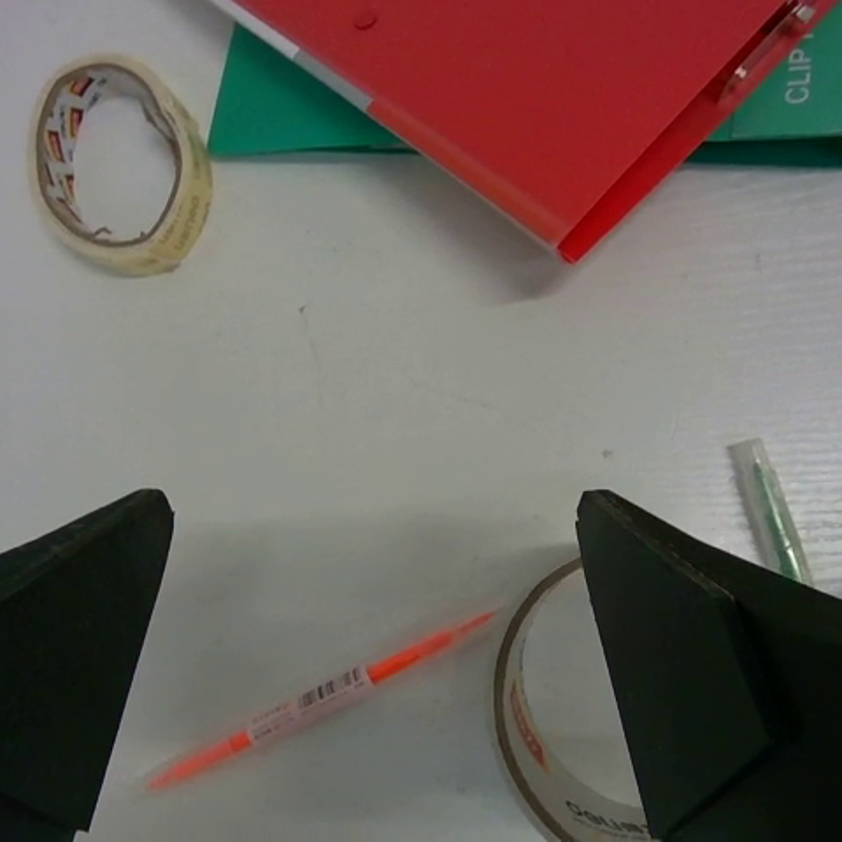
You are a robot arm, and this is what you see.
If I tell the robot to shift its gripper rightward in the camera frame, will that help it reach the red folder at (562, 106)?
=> Yes.
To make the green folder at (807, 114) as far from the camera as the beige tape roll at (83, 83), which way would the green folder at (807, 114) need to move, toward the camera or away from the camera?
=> Away from the camera.
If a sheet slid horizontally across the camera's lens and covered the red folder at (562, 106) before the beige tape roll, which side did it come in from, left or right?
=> Right.
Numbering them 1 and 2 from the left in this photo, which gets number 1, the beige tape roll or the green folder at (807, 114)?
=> The beige tape roll.
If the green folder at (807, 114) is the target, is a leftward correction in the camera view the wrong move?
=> Yes.
